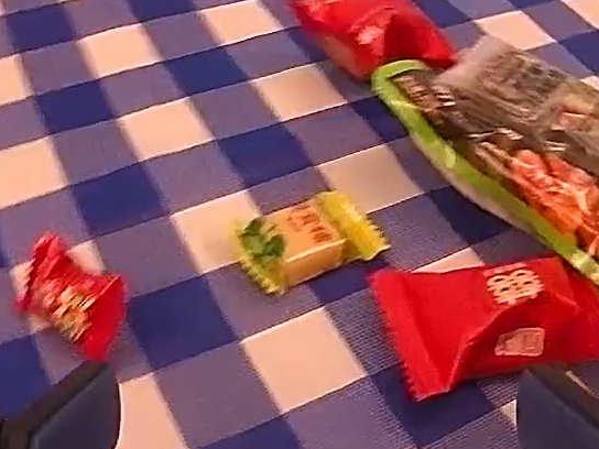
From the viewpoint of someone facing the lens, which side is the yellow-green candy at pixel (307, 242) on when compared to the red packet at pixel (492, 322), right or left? Right.
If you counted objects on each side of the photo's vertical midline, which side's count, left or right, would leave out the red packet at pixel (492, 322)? Left.
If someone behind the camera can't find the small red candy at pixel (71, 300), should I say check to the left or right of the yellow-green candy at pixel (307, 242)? Left.
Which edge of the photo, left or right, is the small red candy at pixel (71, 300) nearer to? Left.
